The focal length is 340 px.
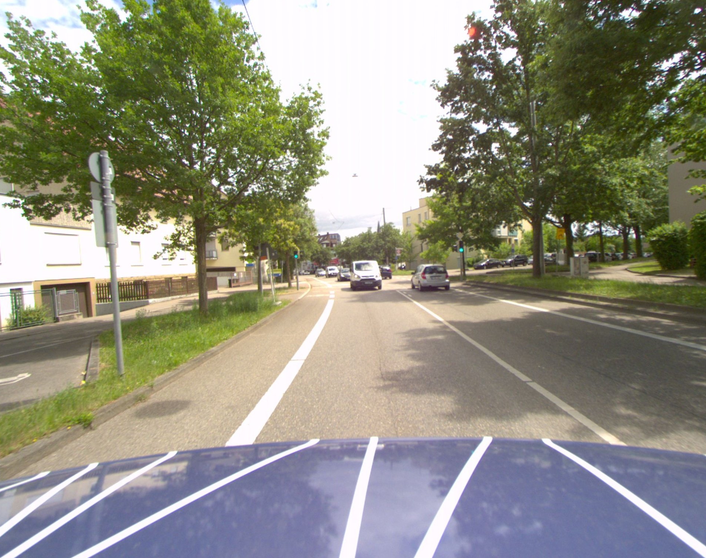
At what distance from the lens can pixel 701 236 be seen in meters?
13.0

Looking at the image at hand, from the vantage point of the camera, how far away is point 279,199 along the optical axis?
14.4 m

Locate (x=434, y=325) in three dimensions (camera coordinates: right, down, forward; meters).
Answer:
(2.31, 1.28, 9.20)

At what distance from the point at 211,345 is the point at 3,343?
947cm

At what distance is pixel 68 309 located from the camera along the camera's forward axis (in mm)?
16071

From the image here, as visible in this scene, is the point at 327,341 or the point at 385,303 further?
the point at 385,303

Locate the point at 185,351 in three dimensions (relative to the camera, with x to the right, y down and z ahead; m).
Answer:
(-3.17, 1.38, 6.72)

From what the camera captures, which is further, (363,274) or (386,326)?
(363,274)

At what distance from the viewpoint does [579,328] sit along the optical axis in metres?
7.84

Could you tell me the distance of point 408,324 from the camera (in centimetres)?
957

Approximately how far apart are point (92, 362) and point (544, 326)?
10.1 m

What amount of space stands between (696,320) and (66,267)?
82.8 ft

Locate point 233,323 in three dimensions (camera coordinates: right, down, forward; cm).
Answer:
(-320, 119, 945)

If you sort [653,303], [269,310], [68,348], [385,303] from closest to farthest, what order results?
[653,303], [68,348], [269,310], [385,303]

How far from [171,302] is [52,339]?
1031 cm

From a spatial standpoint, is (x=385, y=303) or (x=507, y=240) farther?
(x=507, y=240)

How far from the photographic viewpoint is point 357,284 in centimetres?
2188

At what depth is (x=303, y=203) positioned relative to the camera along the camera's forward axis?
48.2 ft

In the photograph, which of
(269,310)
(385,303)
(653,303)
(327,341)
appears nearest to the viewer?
(327,341)

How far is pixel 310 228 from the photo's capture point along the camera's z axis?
28.1m

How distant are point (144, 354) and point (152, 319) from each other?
5102 millimetres

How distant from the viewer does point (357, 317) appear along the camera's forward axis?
439 inches

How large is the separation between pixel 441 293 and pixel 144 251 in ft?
66.7
